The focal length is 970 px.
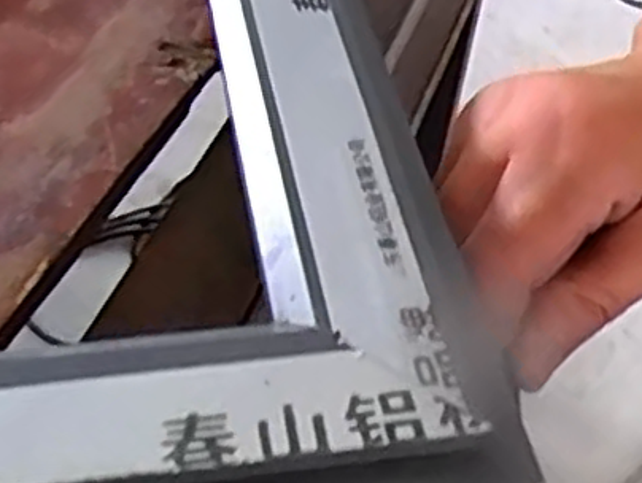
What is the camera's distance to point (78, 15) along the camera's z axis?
16.74 inches

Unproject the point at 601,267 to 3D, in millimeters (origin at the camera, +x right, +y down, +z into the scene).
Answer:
(76, 7, 265)

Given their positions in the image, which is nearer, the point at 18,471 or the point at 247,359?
the point at 18,471

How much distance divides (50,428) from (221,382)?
35 mm

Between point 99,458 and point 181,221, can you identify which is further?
point 181,221

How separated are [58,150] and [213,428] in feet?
0.654

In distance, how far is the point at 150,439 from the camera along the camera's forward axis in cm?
19.1

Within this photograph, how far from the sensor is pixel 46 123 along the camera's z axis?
372 mm

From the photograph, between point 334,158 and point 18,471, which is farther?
point 334,158

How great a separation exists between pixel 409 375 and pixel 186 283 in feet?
0.517

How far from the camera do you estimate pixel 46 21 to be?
420 mm

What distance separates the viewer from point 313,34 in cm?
29.3

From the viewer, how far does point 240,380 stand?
0.202m

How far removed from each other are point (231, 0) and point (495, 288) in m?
0.124

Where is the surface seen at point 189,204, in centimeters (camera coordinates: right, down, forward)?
(-5.1, -1.4, 37.4)

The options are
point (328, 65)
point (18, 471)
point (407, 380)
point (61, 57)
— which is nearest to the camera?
point (18, 471)

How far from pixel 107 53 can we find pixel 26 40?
35 millimetres

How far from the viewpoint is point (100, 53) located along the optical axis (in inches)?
15.85

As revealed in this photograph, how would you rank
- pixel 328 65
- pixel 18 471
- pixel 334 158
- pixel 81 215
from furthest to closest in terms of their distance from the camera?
pixel 81 215, pixel 328 65, pixel 334 158, pixel 18 471

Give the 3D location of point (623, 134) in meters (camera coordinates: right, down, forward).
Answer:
(0.079, -0.028, 0.256)

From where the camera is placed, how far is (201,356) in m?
0.206

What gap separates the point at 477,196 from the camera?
268 mm

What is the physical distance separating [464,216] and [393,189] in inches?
1.34
